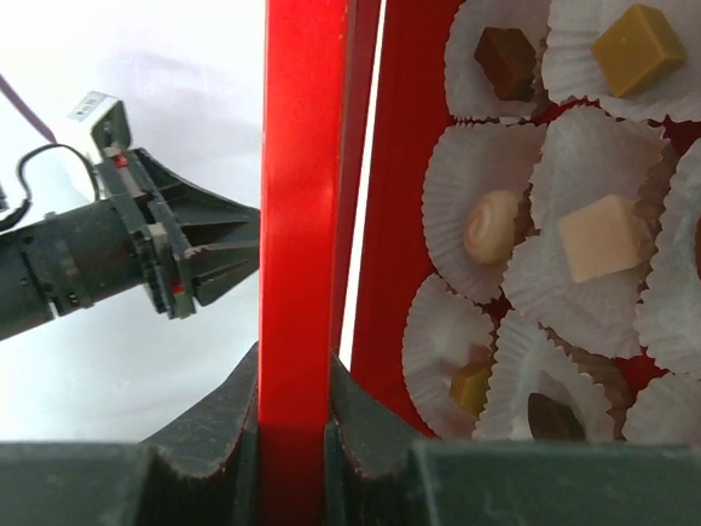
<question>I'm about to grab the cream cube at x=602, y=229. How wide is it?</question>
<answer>Around 31 millimetres.</answer>
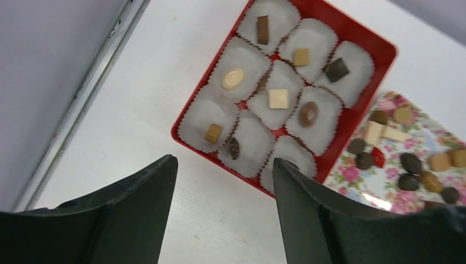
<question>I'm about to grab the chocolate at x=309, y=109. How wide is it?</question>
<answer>Around 28 millimetres.</answer>
